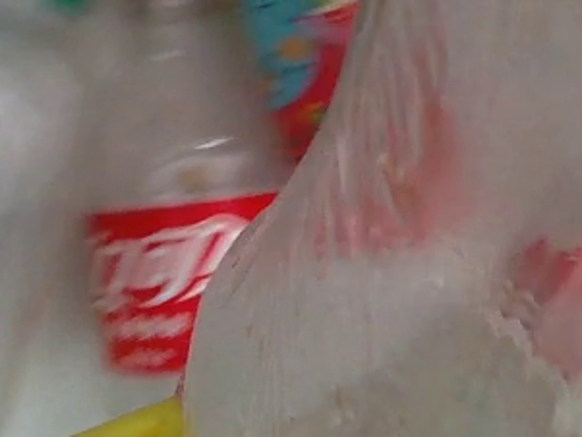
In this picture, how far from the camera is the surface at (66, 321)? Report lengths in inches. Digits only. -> 10.1
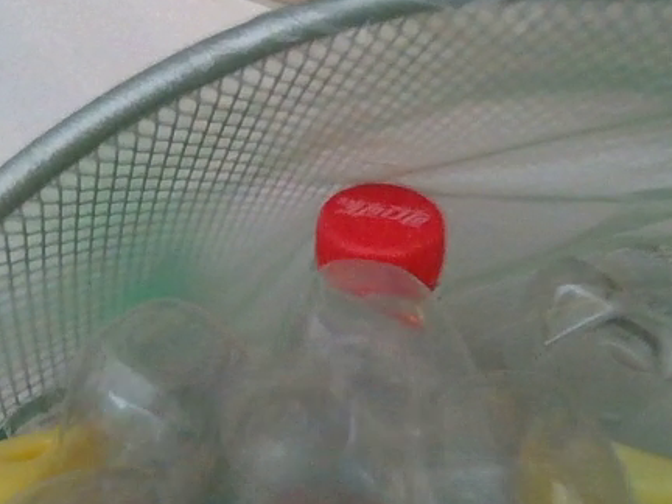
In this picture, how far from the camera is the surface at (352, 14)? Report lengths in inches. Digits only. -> 4.2
